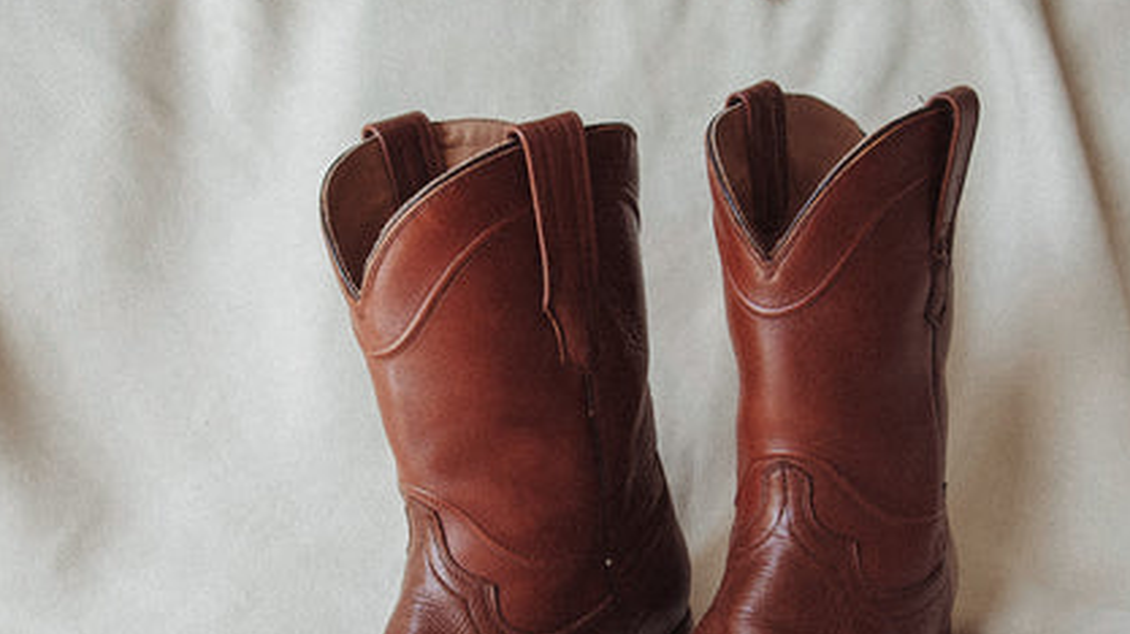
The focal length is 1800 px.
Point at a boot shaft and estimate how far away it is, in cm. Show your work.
Pixel: (508, 340)
Edges: (453, 123), (573, 610)
Apparent size = sqrt((573 - 453)^2 + (610 - 123)^2) = 502 px
True size ≈ 19.8 cm
Distance from the camera = focal length * true size / apparent size = 1800 * 19.8 / 502 = 71.0 cm
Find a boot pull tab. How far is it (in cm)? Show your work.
Pixel: (565, 228)
Edges: (551, 117), (581, 367)
Apparent size = sqrt((581 - 551)^2 + (367 - 117)^2) = 252 px
True size ≈ 9.7 cm
Distance from the camera = focal length * true size / apparent size = 1800 * 9.7 / 252 = 69.3 cm
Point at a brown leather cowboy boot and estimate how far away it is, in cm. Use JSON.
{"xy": [800, 548], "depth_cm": 71.5}
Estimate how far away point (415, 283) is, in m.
0.68
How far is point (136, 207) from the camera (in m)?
0.90
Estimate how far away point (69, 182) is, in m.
0.89
